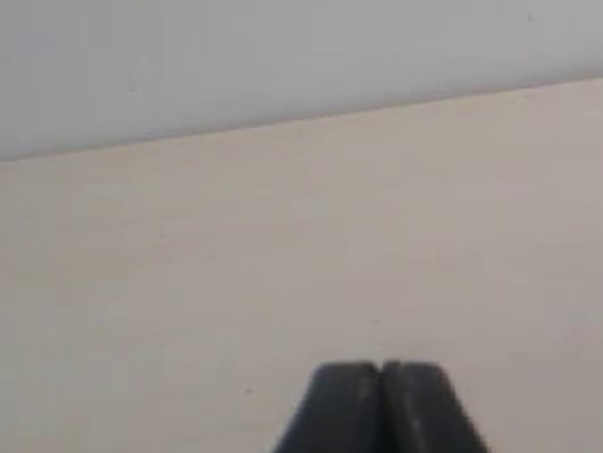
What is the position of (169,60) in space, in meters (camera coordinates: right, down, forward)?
(-0.080, -0.101, 0.683)

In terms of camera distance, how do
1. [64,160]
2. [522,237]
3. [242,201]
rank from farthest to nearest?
[64,160] > [242,201] > [522,237]

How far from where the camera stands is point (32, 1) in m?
0.65

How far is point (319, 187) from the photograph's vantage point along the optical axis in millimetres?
619

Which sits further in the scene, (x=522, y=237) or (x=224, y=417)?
(x=522, y=237)

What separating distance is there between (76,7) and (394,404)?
0.59m

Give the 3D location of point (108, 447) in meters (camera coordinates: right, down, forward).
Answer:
(-0.075, 0.085, 0.452)

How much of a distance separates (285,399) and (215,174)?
21.5cm

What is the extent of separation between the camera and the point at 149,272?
561 mm

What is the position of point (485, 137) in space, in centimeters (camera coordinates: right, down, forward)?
(10.8, -5.2, 64.9)

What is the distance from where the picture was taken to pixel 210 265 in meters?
0.56

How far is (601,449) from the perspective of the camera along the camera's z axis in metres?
0.42

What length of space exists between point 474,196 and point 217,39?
7.69 inches

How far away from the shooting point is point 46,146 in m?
0.70

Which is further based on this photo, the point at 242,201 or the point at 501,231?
the point at 242,201

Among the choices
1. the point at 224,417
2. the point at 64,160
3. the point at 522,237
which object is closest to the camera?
the point at 224,417

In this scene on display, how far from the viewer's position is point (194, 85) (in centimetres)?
69.3

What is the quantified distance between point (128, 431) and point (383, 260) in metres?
0.15

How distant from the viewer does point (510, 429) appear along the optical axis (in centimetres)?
43.1

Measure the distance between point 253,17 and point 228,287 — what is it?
0.20 m

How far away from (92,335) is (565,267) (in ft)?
0.72

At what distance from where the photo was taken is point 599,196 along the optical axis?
0.57m
